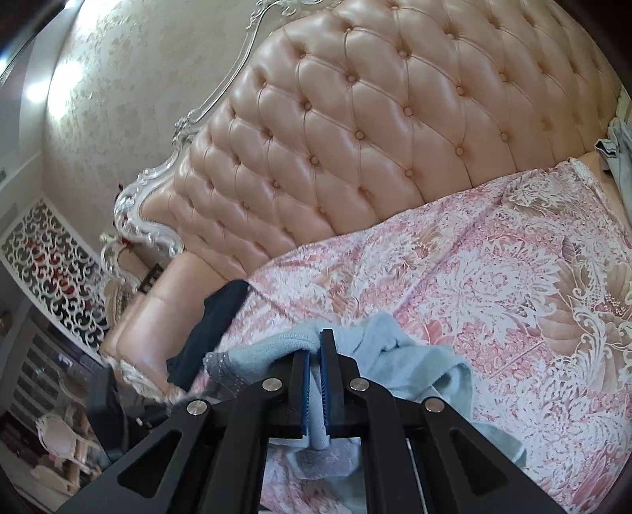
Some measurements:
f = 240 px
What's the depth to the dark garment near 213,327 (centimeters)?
59.3 centimeters
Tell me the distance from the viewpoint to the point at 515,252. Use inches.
9.4 inches
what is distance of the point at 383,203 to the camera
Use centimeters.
56.0 centimeters
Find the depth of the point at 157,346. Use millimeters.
629 millimeters
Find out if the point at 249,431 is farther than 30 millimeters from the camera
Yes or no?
yes
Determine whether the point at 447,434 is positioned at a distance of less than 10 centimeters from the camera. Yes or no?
yes
